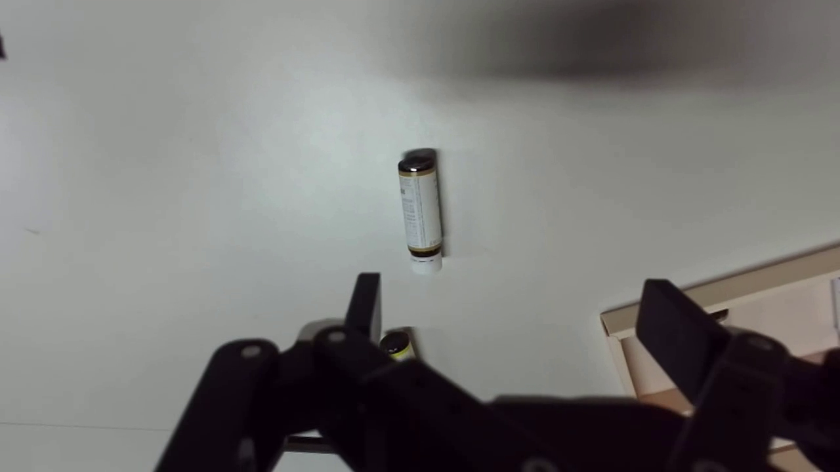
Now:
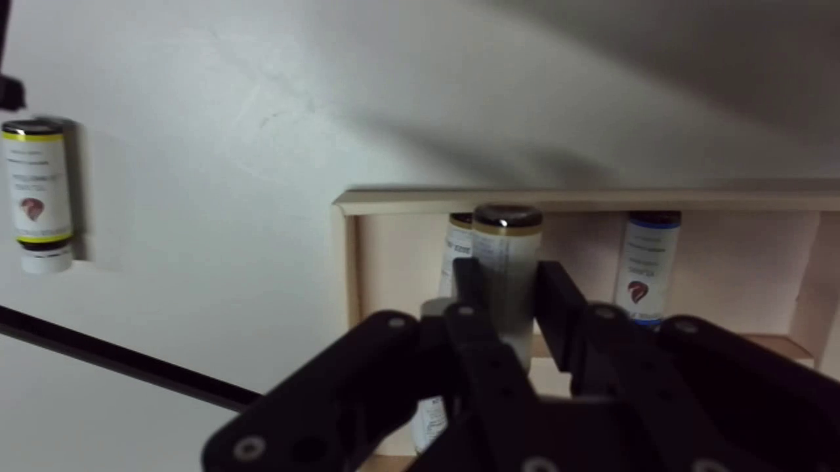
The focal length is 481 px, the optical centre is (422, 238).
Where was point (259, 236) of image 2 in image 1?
[546, 357]
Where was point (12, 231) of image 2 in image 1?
hidden
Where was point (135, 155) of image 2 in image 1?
[452, 333]
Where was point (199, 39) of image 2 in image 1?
[479, 254]
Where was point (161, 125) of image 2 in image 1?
[465, 311]
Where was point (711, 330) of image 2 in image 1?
on the gripper
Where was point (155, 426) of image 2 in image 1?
out of view
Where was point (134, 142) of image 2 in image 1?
[450, 325]
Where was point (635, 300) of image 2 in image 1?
out of view
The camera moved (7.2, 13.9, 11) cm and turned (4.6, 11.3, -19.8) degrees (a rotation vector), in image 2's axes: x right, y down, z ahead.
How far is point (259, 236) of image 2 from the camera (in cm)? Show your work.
Match in image 1: (546, 357)
Lens distortion: small
Corrected for the turn = (546, 357) rotated by (-4.6, -11.3, 19.8) degrees = (398, 414)
Parallax in y = 414 - 236 = 178 px
Pixels from centre = 414 - 238 = 176 px
Depth = (focal length × move down - pixels from centre × move ahead) / parallax = (481 × 13.9 - 176 × 11) / 178 = (6685.9 - 1936) / 178 = 4749.9 / 178 = 26.7 cm
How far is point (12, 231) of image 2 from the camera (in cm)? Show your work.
Match in image 1: hidden, so can't triangulate
Estimated depth ≈ 27.3 cm
